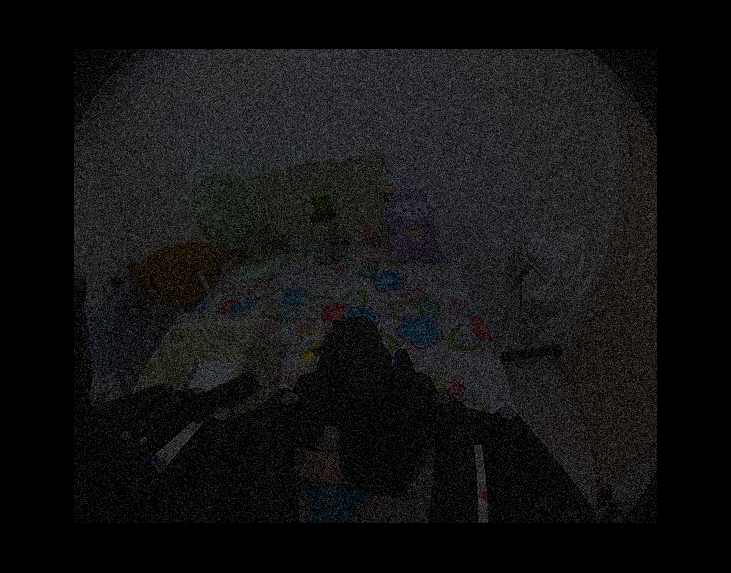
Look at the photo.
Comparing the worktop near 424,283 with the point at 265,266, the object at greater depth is the point at 265,266.
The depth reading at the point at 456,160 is 53.7 cm.
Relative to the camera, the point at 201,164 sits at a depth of 54.7 cm.
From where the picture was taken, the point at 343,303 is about 46.2 cm away.
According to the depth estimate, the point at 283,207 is 66.3 cm from the camera.
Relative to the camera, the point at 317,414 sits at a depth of 7.3 cm.
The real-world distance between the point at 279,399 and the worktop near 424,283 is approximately 46.0 cm.
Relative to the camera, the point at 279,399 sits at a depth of 7.6 cm.
